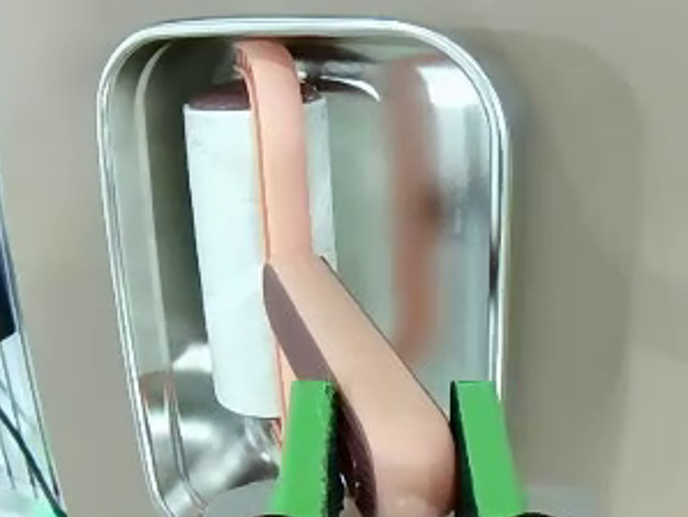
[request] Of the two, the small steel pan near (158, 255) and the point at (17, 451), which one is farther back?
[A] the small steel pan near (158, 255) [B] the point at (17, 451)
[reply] B
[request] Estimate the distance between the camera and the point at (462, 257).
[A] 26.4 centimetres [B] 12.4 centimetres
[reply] A
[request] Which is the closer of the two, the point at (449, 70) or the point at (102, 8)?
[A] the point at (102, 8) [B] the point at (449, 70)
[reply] B
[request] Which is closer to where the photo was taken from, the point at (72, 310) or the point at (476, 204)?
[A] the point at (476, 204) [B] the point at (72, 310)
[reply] A
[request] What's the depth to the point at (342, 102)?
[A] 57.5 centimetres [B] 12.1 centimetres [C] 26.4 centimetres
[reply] C
